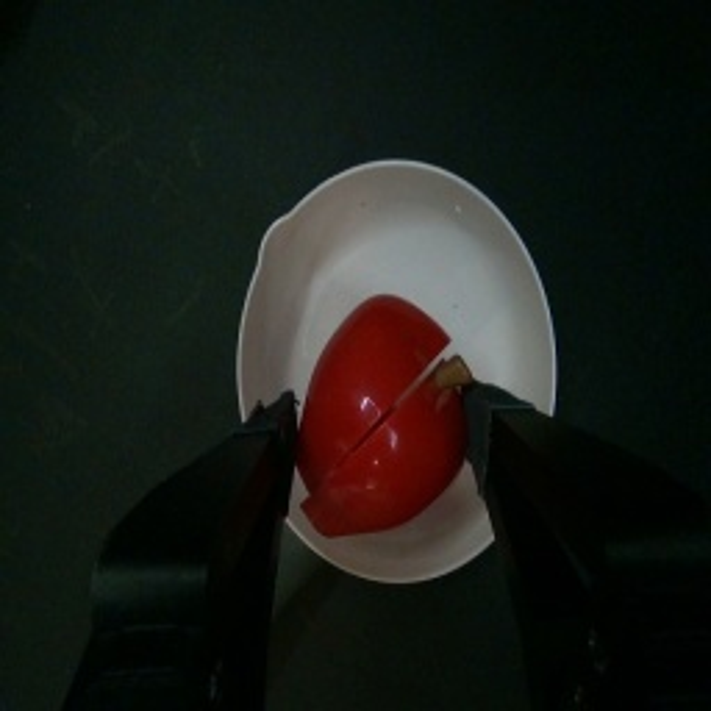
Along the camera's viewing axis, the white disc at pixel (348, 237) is 217 mm out.
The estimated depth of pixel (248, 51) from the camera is 231 mm.
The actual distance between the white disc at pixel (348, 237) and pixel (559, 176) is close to 111 mm.
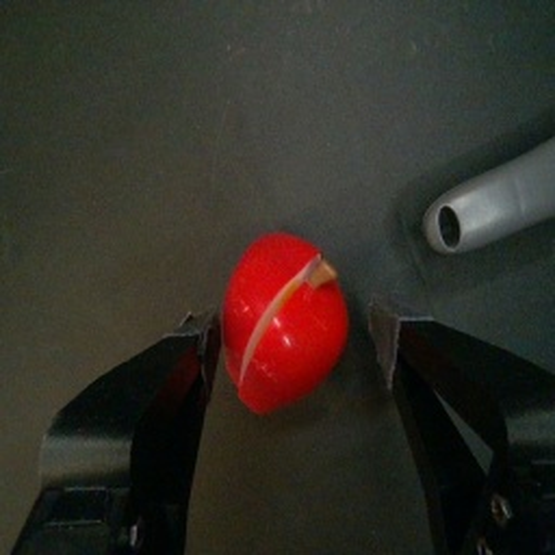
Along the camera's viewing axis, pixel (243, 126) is 170 mm out.
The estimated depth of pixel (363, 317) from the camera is 162 mm.
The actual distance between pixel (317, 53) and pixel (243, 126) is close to 45 mm.
